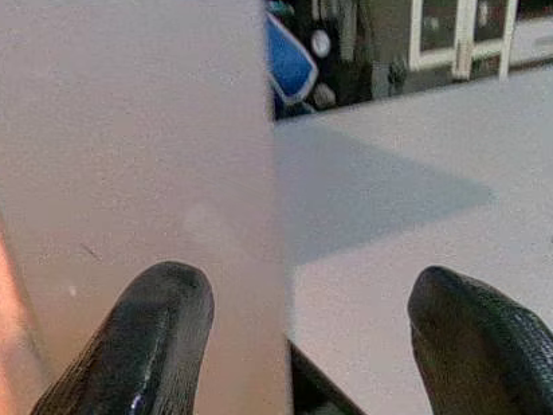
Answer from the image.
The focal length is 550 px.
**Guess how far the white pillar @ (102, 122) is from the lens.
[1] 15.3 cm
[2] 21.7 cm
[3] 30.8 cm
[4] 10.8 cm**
[1] 15.3 cm

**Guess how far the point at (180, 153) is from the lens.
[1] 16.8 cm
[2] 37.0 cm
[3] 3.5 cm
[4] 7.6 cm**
[1] 16.8 cm

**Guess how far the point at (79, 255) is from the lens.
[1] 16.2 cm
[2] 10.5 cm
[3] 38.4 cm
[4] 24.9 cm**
[1] 16.2 cm

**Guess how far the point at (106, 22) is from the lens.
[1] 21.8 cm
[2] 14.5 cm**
[2] 14.5 cm

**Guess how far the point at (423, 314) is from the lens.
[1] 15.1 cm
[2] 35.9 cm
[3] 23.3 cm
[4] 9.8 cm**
[4] 9.8 cm

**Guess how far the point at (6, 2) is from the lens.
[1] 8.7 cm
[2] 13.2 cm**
[2] 13.2 cm

